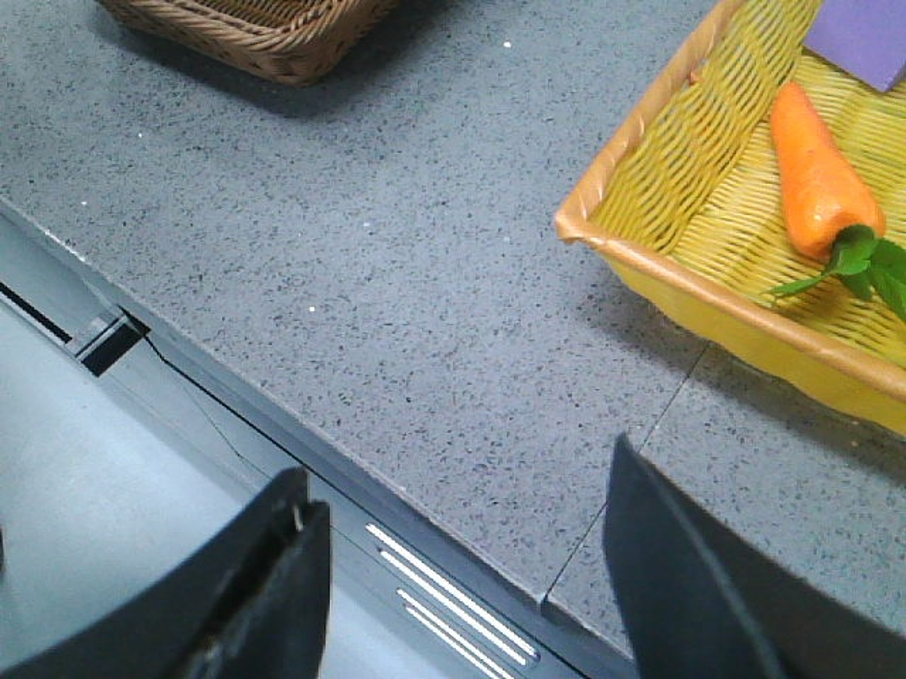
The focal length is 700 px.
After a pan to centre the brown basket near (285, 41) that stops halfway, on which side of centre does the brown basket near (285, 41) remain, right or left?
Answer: left
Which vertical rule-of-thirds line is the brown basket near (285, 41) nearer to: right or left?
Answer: left
